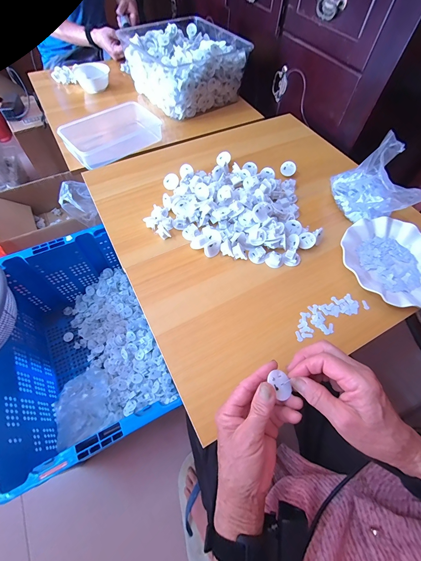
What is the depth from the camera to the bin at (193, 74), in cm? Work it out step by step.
Opposite edges: (122, 47), (253, 47)
Physical size parallel to the image plane ~ 41.4 cm
Apparent size = 253 - 122 = 131 px
Focal length ~ 250 px
Distance from the camera = focal length * physical size / apparent size = 250 * 41.4 / 131 = 79.0 cm
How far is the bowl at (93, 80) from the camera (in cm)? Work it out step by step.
Opposite edges: (72, 71), (109, 71)
Physical size parallel to the image plane ~ 12.4 cm
Apparent size = 109 - 72 = 37 px
Distance from the camera = focal length * physical size / apparent size = 250 * 12.4 / 37 = 83.8 cm
